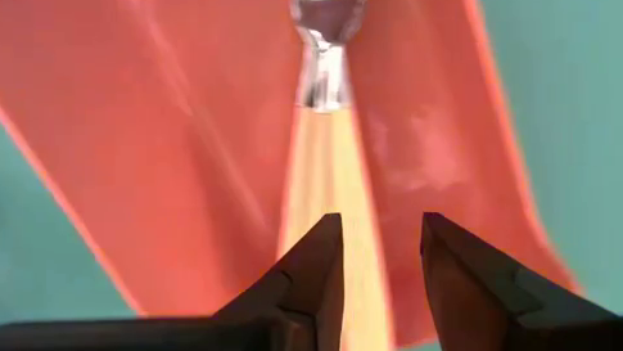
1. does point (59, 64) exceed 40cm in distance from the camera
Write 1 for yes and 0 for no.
0
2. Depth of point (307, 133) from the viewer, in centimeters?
Around 16.5cm.
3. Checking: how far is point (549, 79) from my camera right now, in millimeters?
Around 173mm.
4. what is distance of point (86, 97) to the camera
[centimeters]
Around 15.6cm.
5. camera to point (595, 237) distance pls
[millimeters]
Around 193mm.
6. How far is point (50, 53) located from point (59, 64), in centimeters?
Around 0.4cm.
